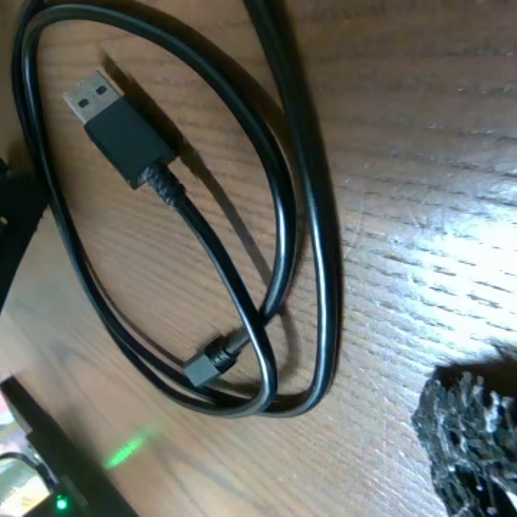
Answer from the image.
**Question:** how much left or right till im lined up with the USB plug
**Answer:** left: 0.019 m

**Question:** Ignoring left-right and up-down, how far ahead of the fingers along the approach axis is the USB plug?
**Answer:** around 0.044 m

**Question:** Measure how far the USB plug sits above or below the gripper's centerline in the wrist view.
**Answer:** up: 0.051 m

